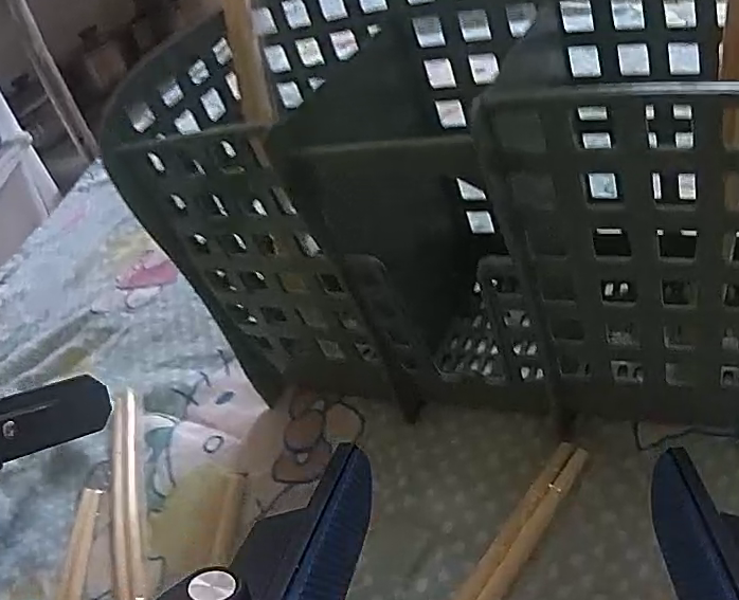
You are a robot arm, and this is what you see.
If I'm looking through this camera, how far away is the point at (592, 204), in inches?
4.9 inches.

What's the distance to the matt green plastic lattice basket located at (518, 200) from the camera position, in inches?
5.1 inches.

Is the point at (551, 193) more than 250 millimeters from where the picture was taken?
No.

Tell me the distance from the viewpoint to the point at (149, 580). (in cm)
19.4 centimeters.

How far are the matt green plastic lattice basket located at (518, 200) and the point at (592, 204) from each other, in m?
0.015 meters.

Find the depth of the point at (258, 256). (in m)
0.181 meters.

